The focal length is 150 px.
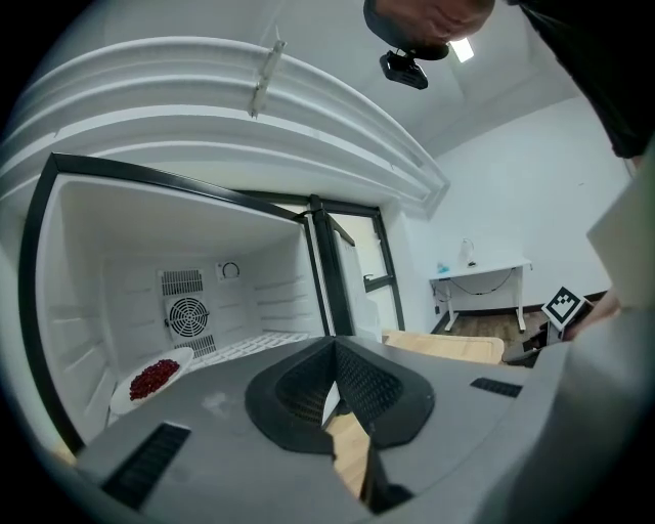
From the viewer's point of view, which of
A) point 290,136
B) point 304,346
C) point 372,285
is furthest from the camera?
point 372,285

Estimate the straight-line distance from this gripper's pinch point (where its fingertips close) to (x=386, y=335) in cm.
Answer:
69.7

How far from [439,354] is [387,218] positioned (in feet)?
5.331

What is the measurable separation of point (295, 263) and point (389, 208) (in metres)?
1.733

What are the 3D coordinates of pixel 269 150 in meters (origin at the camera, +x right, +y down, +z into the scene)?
(-0.392, -0.721, 0.830)

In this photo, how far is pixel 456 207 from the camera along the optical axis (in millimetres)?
1812

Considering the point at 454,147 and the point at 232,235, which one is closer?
the point at 232,235

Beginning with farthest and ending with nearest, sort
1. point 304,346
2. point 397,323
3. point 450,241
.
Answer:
1. point 450,241
2. point 397,323
3. point 304,346

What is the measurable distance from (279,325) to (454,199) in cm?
265.8

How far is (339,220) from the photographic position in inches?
57.20

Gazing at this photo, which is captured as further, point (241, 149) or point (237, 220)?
point (241, 149)

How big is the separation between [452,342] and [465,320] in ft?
6.645

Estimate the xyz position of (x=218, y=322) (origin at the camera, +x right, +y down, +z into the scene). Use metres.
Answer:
(-0.261, 0.140, 0.301)

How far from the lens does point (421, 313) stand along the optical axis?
1.549 meters

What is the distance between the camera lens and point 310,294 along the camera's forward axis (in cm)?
31.3

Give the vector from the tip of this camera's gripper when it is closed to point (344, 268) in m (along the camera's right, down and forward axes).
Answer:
(0.022, -0.040, 0.231)

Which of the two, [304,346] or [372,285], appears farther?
[372,285]

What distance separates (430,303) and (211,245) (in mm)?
2182

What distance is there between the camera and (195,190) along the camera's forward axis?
0.138 metres

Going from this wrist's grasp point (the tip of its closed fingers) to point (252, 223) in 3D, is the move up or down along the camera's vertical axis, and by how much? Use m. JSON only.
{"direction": "up", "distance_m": 0.120}

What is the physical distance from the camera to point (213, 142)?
62.4 centimetres

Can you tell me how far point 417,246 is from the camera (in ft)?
5.678

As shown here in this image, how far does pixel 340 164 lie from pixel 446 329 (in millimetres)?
2310

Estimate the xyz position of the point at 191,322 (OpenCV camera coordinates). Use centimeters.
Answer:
(-28.3, 12.3, 24.1)

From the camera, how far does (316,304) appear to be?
314 mm

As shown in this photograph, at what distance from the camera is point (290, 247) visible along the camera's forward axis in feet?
1.080

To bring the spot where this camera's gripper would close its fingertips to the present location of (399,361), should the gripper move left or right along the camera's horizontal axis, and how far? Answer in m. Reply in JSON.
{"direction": "right", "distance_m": 0.028}
